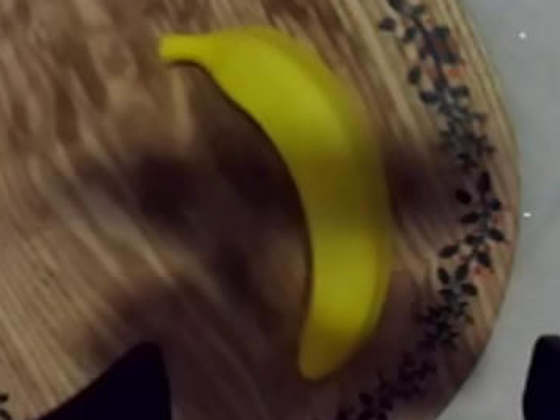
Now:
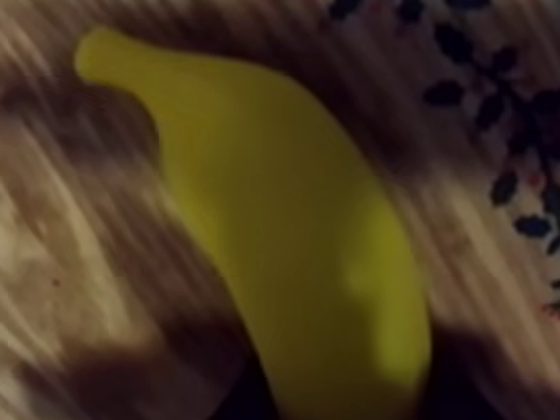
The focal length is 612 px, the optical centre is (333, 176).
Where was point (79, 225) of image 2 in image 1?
[177, 83]
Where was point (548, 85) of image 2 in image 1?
[440, 23]
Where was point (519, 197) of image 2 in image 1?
[422, 81]
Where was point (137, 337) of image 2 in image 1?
[195, 157]
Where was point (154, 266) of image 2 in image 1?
[218, 110]
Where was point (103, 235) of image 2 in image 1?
[190, 89]
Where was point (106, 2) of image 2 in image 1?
out of view
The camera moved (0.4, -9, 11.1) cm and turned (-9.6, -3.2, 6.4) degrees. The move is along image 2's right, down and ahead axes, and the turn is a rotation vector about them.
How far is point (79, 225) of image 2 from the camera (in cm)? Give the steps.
In image 1: (177, 83)
Lens distortion: too large to triangulate
Depth: about 14.7 cm
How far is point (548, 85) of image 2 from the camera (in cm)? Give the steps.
In image 1: (440, 23)
Lens distortion: too large to triangulate
Depth: about 12.1 cm
